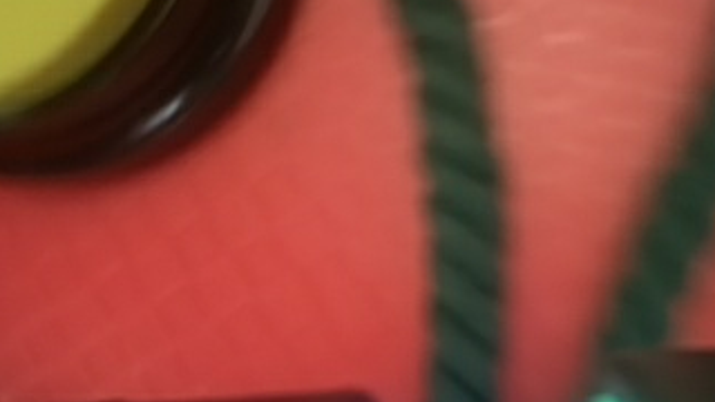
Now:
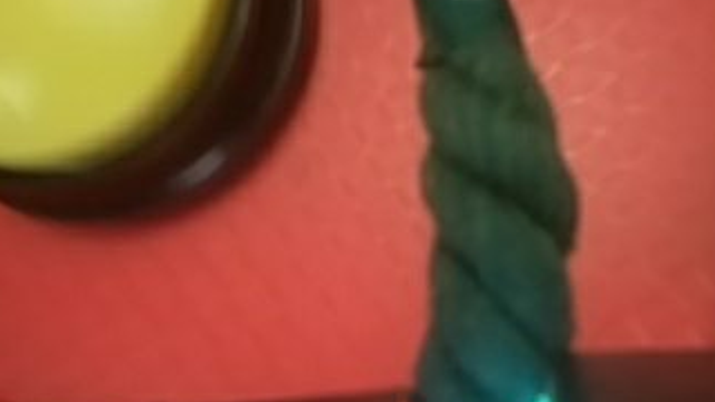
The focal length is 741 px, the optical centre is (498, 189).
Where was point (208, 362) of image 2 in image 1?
[172, 349]
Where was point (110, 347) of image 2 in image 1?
[62, 325]
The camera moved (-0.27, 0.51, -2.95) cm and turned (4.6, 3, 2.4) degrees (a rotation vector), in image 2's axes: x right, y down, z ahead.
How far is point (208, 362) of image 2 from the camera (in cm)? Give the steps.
Same point in image 1: (172, 349)
Lens distortion: small
Corrected for the turn = (172, 349) rotated by (-4.6, -3, -2.4) degrees = (125, 433)
Parallax in x = 125 - 208 = -83 px
Pixels from centre = 125 - 498 = -373 px
Depth = (focal length × move right - pixels from centre × move ahead) / parallax = (741 × (-0.27) - (-373) × (-2.95)) / (-83) = (-200.07 - 1100.35) / (-83) = -1300.42 / (-83) = 15.7 cm
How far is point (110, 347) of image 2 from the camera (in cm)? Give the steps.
Same point in image 1: (62, 325)
Lens distortion: too large to triangulate
Estimated depth ≈ 15.5 cm
